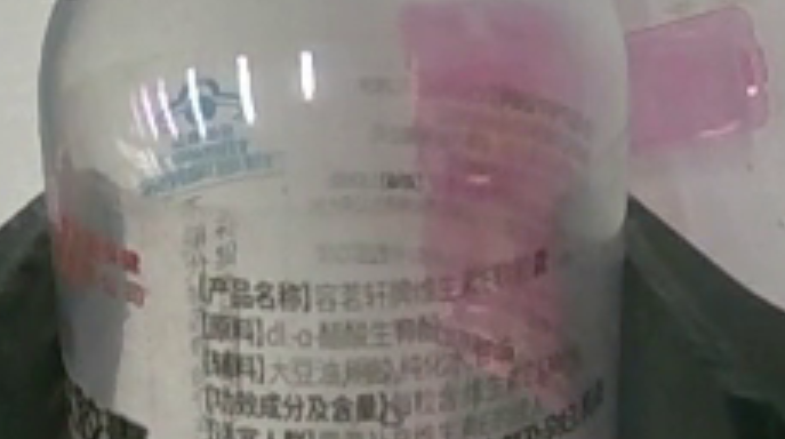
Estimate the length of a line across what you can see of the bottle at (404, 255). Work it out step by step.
Actual size ≈ 4.6 cm
Edges: (56, 255), (618, 255)
Size in the image = 618 - 56 = 562 px
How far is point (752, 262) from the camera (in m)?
0.315
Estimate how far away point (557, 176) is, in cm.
10.1
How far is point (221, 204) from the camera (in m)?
0.097
